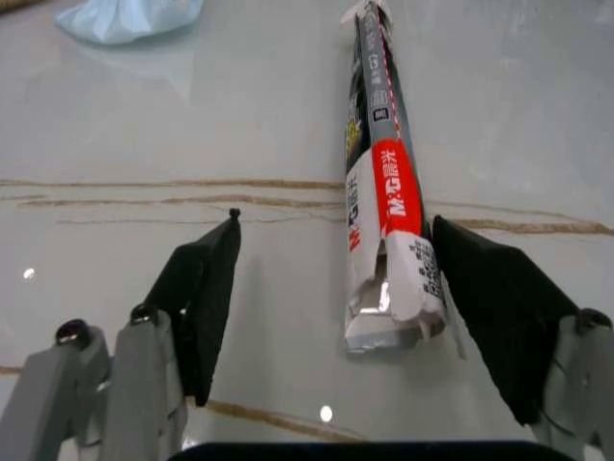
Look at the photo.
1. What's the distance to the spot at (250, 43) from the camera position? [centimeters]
25cm.
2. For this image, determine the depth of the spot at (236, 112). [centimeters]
Close to 19cm.
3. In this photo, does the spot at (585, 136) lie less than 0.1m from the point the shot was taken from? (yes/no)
No.
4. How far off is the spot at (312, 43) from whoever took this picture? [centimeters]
Around 24cm.
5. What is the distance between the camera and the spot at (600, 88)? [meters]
Around 0.21m.
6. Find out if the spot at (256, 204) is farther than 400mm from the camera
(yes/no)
No.
